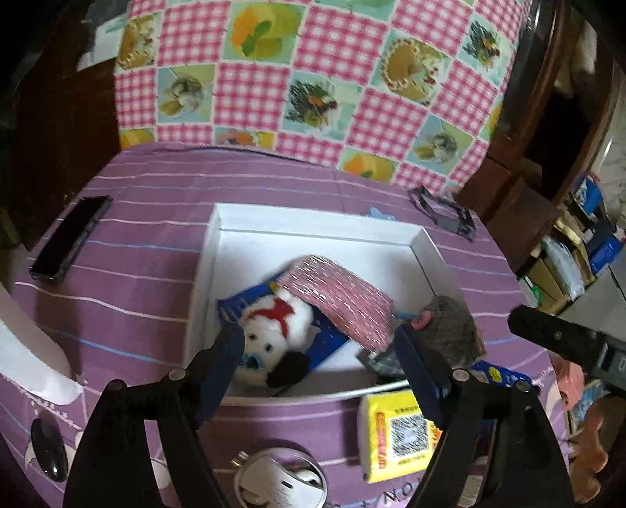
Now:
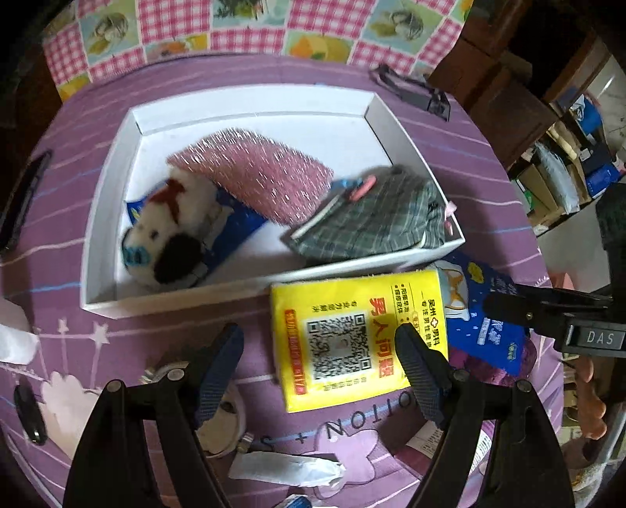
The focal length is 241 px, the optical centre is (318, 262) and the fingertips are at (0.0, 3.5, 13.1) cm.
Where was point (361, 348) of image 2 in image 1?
[423, 435]
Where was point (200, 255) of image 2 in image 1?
[306, 369]
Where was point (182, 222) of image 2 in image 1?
[291, 340]
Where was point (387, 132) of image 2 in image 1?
[429, 263]
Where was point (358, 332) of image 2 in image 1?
[422, 425]
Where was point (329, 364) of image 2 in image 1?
[403, 447]
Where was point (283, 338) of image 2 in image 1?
[374, 431]
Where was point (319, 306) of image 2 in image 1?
[399, 409]
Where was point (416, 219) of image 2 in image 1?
[461, 347]
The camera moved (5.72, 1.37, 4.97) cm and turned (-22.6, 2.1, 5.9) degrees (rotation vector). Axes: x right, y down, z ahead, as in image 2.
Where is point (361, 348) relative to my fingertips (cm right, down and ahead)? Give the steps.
Same point in image 1: (423, 435)
Lens distortion: too large to triangulate
Depth by eye ≈ 11.6 cm
Right of the camera ≈ 2.2 cm
Down from the camera ≈ 4.4 cm
From the fingertips = (right, down, depth) - fingertips = (2.2, 4.4, 11.6) - (0.0, 3.5, 13.1) = (2.2, 0.9, -1.5) cm
Between the fingers? maybe
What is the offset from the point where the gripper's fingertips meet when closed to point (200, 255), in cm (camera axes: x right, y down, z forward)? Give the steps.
Same point in image 1: (306, 369)
Lens distortion: too large to triangulate
Depth by eye ≈ 12.6 cm
Right of the camera ≈ -6.7 cm
Down from the camera ≈ -0.4 cm
From the fingertips = (right, down, depth) - fingertips = (-6.7, -0.4, 12.6) - (0.0, 3.5, 13.1) = (-6.7, -3.9, -0.5) cm
Between the fingers? no
